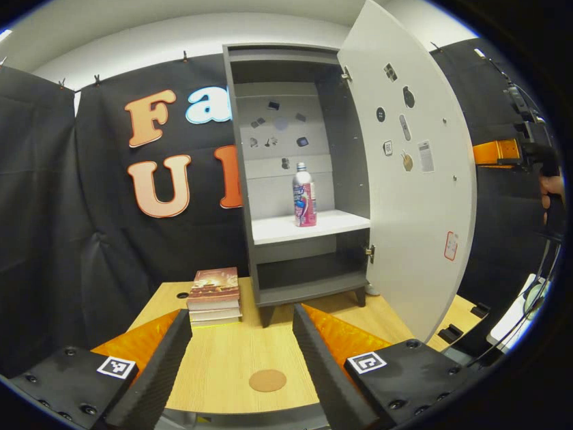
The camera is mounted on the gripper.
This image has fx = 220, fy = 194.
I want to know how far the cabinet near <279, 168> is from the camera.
approx. 832mm
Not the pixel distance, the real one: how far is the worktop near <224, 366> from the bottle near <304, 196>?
approx. 579mm
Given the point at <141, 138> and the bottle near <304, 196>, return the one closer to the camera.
the bottle near <304, 196>
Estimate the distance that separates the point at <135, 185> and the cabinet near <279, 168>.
approx. 690mm
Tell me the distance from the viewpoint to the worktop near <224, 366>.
approx. 437mm
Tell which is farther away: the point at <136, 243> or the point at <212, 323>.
the point at <136, 243>
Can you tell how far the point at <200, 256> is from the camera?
approx. 1004mm
